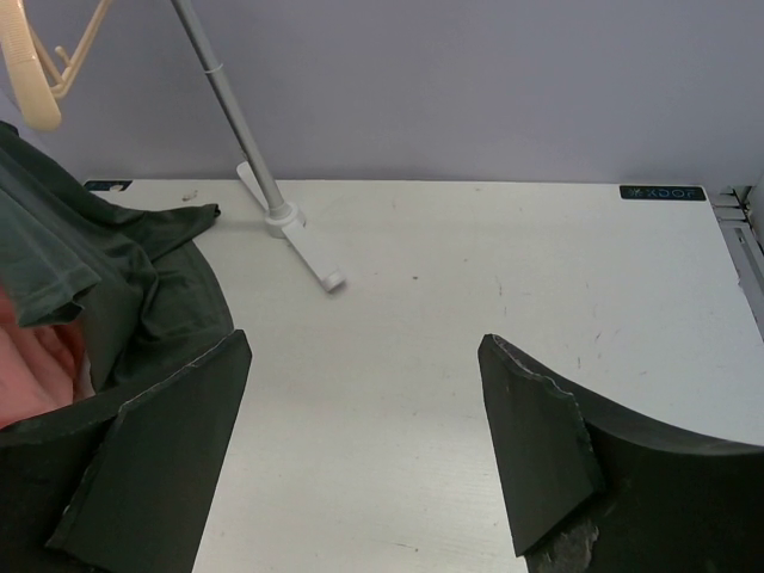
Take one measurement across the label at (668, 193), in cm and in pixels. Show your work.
True span ≈ 11.2 cm
Edge pixels: (621, 192), (704, 194)
Span in the image = √((704 - 621)² + (194 - 192)²) = 83 px
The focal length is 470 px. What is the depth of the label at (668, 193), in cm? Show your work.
Depth = focal length × true span / span in the image = 470 × 11.2 / 83 = 63.4 cm
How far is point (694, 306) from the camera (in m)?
0.534
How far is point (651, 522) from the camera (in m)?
0.061
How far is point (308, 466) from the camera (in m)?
0.474
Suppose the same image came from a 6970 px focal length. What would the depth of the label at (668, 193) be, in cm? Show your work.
Depth = focal length × true span / span in the image = 6970 × 11.2 / 83 = 940.5 cm
